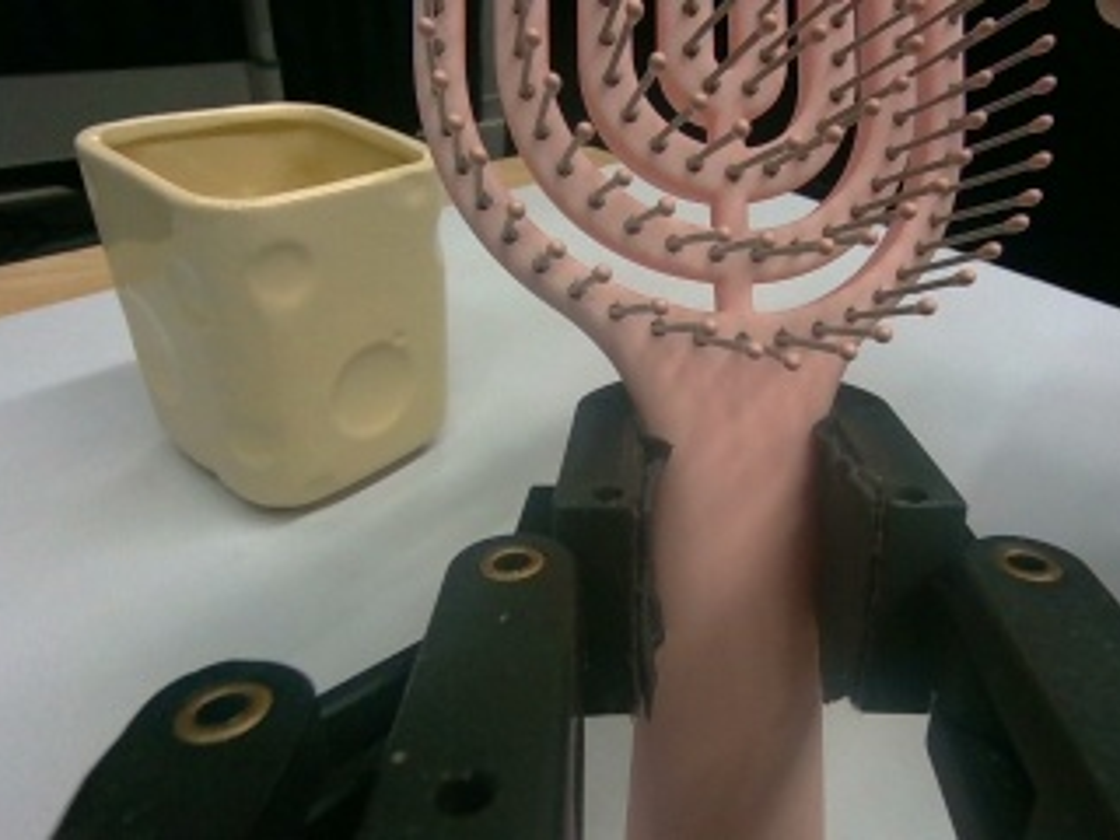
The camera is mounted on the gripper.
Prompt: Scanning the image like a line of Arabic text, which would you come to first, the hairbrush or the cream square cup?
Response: the hairbrush

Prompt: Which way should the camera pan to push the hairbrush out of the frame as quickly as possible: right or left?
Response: left

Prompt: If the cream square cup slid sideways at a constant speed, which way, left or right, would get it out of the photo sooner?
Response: left

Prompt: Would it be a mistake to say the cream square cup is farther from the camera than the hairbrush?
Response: no

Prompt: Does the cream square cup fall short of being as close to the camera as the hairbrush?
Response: yes

